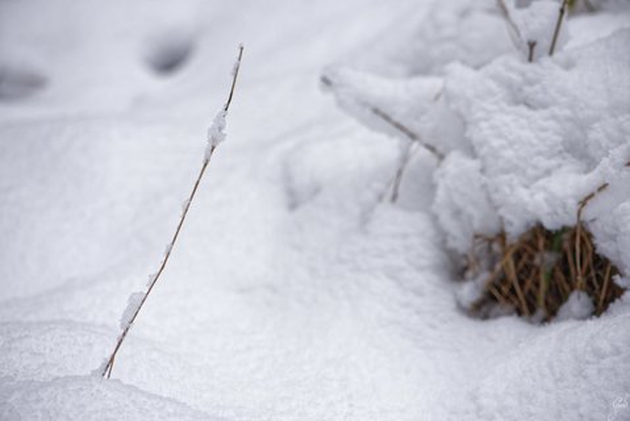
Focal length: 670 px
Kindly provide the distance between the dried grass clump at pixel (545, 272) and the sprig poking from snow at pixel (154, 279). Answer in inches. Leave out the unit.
14.3
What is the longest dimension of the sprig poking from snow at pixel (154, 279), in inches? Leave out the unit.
10.7
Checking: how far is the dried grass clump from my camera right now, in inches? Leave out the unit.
25.2
